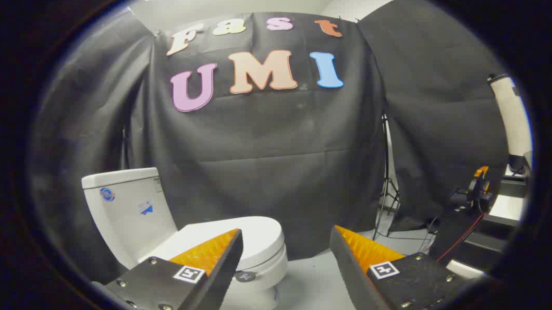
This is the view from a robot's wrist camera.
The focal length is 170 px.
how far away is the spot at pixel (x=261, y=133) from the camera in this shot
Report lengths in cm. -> It's roughly 89.0 cm from the lens.
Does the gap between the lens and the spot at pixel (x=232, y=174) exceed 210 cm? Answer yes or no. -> No
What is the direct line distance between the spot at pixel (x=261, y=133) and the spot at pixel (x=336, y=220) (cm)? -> My estimate is 70.6 cm.
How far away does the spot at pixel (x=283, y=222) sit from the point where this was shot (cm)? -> About 84.9 cm.
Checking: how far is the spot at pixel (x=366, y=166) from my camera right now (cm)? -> Its depth is about 89.8 cm.
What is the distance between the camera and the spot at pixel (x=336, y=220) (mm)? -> I'd estimate 874 mm.
